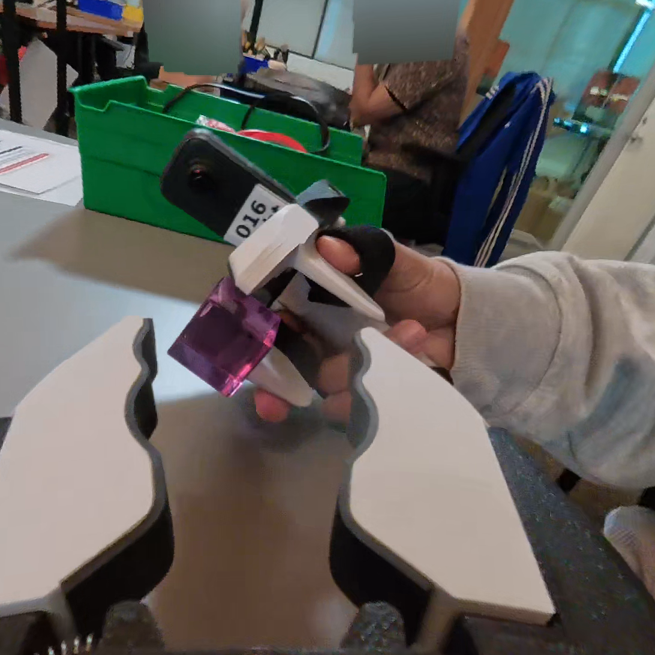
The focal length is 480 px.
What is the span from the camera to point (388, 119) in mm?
1974

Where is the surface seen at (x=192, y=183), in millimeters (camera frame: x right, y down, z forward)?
(-80, -82, 275)

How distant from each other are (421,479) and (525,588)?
2.0cm

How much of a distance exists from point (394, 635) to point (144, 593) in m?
0.039

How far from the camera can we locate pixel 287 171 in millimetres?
435

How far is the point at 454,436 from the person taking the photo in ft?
0.295

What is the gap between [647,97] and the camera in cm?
359.9

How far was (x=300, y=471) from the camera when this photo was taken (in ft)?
0.799

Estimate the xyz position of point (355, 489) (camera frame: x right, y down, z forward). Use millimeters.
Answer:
(4, 26, 76)

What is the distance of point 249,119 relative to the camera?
0.601 metres

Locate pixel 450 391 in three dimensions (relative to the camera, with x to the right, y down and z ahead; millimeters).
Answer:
(24, 14, 102)

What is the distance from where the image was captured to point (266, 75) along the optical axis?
1.672m

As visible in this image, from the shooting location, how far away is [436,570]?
66 mm

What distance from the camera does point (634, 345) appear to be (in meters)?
0.307
